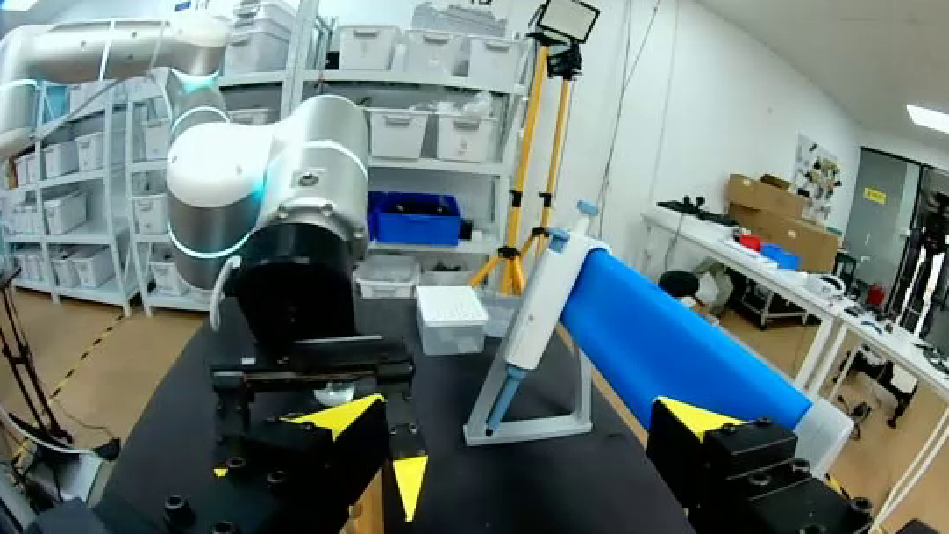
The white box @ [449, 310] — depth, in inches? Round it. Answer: About 23 inches.
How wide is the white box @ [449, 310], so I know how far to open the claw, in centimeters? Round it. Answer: About 10 centimeters.
